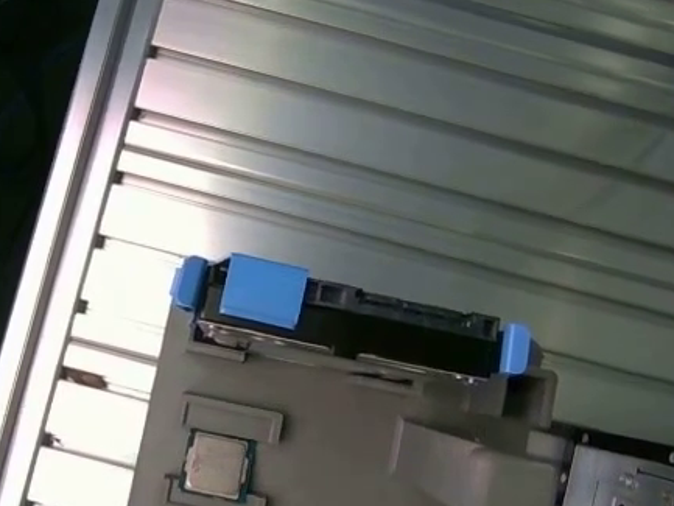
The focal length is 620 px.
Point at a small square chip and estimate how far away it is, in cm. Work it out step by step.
Pixel: (217, 461)
Edge pixels: (185, 459), (247, 472)
Apparent span = √((247 - 185)² + (472 - 459)²) = 63 px
Real span ≈ 3.5 cm
Distance = focal length · real span / apparent span = 620 · 3.5 / 63 = 34.4 cm
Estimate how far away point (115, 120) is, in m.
0.361
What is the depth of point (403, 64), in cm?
37.0
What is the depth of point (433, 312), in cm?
20.8
